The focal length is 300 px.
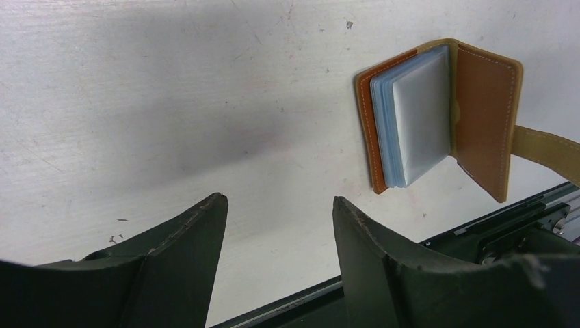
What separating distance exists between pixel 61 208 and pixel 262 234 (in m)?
0.13

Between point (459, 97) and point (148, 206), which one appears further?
point (459, 97)

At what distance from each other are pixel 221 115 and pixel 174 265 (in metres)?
0.11

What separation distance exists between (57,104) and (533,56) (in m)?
0.38

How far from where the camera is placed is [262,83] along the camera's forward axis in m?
0.18

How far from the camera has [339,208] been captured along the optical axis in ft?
0.42

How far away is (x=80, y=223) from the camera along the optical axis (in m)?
0.17

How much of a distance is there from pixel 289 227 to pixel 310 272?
6.0cm

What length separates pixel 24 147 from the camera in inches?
5.67

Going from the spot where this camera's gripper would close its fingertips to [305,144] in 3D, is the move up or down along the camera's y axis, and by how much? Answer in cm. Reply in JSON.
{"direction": "up", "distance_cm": 3.3}

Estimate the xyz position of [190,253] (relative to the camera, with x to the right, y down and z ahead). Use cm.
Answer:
(-3.2, 2.9, 9.8)

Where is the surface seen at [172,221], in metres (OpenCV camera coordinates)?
(-0.041, 0.019, 0.104)

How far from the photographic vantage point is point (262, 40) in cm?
17.1

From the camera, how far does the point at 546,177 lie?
1.298ft

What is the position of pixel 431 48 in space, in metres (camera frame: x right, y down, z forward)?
(0.107, -0.090, 0.220)

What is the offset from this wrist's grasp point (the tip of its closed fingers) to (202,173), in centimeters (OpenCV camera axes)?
(-4.9, -1.3, 3.9)

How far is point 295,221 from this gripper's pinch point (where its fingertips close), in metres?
0.09

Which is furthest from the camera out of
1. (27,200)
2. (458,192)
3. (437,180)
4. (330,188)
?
(458,192)

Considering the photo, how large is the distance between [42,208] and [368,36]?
22.1 cm

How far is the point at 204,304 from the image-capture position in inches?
4.50

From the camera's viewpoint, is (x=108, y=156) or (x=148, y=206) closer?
(x=108, y=156)

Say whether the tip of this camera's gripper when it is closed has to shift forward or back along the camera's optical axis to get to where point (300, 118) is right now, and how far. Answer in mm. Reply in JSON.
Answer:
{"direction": "forward", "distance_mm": 53}

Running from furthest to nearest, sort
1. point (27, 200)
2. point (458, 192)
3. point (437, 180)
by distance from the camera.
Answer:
point (458, 192), point (437, 180), point (27, 200)

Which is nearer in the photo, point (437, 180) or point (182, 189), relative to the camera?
point (182, 189)

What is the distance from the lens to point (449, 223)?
338mm

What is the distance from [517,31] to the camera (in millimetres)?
257

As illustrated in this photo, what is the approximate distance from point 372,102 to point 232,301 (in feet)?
0.64
